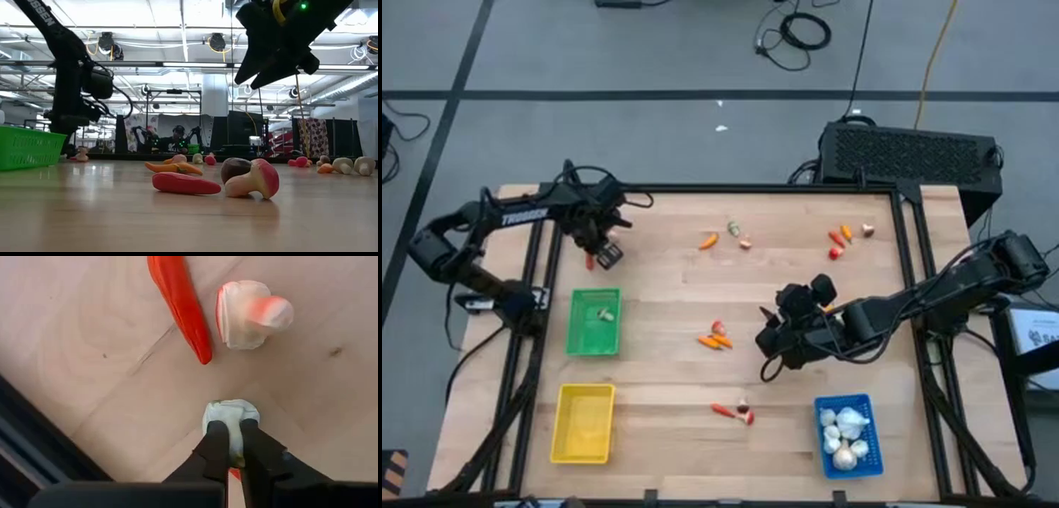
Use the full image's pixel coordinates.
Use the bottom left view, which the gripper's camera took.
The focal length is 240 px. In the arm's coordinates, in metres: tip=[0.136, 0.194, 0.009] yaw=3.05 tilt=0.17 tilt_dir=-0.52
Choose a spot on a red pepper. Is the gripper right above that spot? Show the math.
Red pepper: at (181, 302)
Spot straight below the gripper: (235, 421)
Error right in the picture ≈ -0.024 m
Error up in the picture ≈ 0.058 m
Picture right, in the arm's axes = (cos(yaw), sin(yaw)) = (cos(3.05), sin(3.05)) = (-0.996, 0.091)
Picture up, in the arm's axes = (-sin(yaw), cos(yaw)) = (-0.091, -0.996)
Move = error right × picture right + error up × picture up = -0.024 × (-0.996, 0.091) + 0.058 × (-0.091, -0.996) = (0.019, -0.060) m
Target = tip + move = (0.136, 0.194) + (0.019, -0.060) = (0.155, 0.134) m
Length of the move = √(0.019² + (-0.060)²) = 0.063 m
Lined up (within 0.02 m)? 0.063 ≥ 0.02, so no
